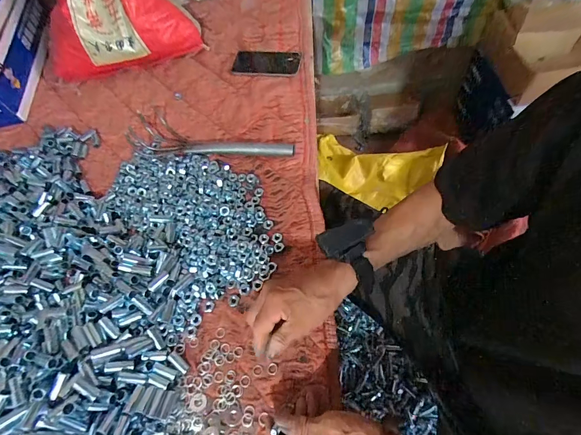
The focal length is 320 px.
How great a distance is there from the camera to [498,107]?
1.169 m

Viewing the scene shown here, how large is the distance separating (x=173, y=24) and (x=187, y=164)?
31.5 cm

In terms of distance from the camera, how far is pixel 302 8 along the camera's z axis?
0.811m

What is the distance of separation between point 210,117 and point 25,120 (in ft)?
1.259

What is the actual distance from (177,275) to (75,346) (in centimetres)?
15.0

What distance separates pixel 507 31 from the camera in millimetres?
1022

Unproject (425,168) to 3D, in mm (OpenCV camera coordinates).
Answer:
(437, -157, 1050)

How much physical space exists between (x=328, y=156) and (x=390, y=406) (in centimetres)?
75.0

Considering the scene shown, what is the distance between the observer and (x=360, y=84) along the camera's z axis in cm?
117.7

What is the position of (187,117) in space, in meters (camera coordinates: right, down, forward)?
(-0.213, -0.207, 0.671)

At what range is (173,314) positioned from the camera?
18.29 inches

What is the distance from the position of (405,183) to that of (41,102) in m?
1.002

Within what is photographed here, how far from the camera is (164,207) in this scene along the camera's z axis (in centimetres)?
54.6

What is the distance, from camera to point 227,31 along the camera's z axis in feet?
2.501

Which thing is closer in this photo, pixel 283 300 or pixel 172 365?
pixel 283 300

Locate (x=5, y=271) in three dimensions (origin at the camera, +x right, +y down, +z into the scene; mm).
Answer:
(-433, 82, 493)

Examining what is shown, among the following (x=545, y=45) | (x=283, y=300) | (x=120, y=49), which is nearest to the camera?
(x=283, y=300)

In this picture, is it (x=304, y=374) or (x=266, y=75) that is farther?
(x=266, y=75)

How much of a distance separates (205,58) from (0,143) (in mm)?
453

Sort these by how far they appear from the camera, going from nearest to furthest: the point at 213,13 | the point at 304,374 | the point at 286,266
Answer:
the point at 304,374 → the point at 286,266 → the point at 213,13

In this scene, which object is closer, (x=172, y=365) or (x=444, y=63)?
(x=172, y=365)

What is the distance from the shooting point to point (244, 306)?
482mm

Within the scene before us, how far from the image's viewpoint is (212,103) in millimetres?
689
